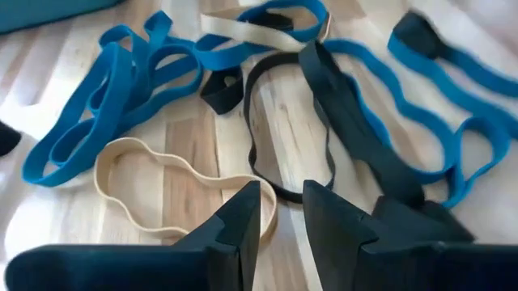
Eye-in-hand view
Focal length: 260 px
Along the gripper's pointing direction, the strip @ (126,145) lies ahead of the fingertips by 10.5cm.
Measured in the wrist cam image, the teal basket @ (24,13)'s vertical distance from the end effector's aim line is 10.3cm up.
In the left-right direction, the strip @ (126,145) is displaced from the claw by 12.0cm left.
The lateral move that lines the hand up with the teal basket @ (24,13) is 30.9cm left.
